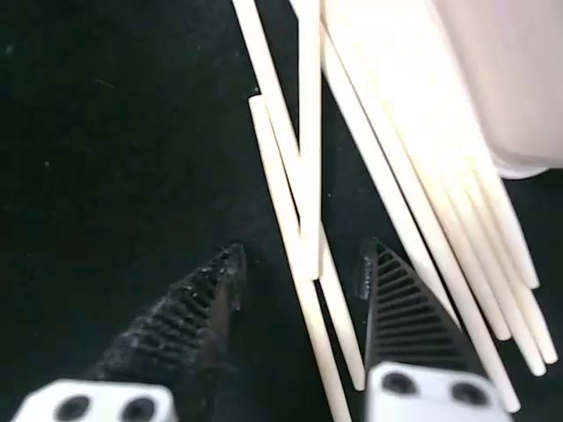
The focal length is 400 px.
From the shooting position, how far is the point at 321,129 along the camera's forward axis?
0.401 ft

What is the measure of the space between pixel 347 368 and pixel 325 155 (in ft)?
0.23

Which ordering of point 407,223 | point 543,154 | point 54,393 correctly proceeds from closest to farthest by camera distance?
point 54,393 < point 543,154 < point 407,223

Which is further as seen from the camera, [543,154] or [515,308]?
[515,308]

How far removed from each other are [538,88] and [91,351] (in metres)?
0.14

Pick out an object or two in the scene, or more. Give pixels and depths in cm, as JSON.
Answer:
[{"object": "loose chopsticks", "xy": [294, 176], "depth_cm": 12.1}]

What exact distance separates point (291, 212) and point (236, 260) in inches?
0.89

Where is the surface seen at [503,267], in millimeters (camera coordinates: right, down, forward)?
(72, 20, 128)

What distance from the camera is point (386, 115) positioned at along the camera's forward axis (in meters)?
0.12

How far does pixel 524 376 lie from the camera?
13.7 cm

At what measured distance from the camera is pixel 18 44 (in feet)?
0.38

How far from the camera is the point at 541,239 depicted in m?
0.13

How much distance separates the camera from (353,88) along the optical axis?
0.12 metres

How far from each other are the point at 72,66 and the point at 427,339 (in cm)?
11.9

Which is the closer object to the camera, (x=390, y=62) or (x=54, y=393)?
(x=54, y=393)

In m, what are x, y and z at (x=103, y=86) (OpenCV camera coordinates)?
(-0.050, -0.035, 0.117)

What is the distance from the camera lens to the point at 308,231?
12.3 centimetres

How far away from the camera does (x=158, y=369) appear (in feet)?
0.27
